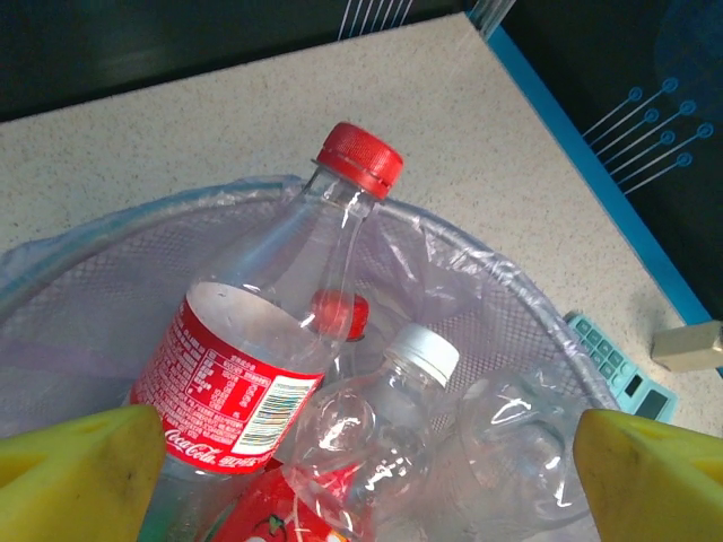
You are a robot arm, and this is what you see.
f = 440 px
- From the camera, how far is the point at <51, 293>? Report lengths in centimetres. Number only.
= 14.4
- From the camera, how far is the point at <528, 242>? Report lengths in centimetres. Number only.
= 57.0
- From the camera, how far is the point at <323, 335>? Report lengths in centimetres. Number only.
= 16.8
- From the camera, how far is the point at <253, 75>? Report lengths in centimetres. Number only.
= 52.4
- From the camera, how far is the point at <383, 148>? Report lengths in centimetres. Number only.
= 15.5
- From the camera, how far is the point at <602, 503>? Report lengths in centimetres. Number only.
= 8.3
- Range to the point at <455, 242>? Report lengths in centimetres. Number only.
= 21.0
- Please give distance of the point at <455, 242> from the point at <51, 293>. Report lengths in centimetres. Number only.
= 16.3
